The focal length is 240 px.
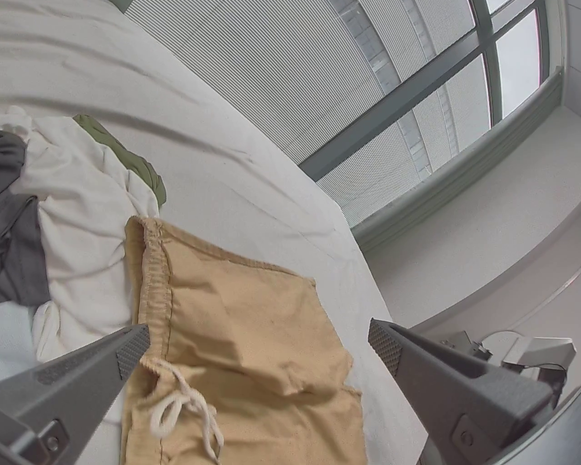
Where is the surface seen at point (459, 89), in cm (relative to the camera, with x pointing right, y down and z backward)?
(122.1, -93.9, -129.4)

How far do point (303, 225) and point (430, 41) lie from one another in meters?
1.42

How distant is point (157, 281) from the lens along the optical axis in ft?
0.61

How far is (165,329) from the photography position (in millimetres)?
179

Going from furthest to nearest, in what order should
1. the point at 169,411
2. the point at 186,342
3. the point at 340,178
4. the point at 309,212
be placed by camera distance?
the point at 340,178, the point at 309,212, the point at 186,342, the point at 169,411

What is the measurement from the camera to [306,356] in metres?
0.39

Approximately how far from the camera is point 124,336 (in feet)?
0.23

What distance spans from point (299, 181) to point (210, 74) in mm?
681

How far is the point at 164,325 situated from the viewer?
0.18m

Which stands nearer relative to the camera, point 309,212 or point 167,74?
point 167,74

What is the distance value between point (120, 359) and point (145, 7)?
122.1 cm

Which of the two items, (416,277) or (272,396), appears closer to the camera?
(272,396)

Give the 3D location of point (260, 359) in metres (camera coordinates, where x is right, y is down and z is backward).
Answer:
(-0.030, 0.143, -0.247)

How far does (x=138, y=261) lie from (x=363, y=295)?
0.90 meters

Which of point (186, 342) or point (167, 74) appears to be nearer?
point (186, 342)

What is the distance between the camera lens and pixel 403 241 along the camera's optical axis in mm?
2076

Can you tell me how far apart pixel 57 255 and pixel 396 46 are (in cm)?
162.4

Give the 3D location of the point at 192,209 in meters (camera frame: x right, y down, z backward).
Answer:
(-0.160, -0.036, -0.362)

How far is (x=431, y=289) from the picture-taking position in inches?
72.32

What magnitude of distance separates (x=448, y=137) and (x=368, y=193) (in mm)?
778

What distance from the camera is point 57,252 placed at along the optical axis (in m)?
0.13

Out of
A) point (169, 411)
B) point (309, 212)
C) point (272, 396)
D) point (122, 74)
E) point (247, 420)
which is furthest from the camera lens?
point (309, 212)

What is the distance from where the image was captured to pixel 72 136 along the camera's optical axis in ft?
0.61
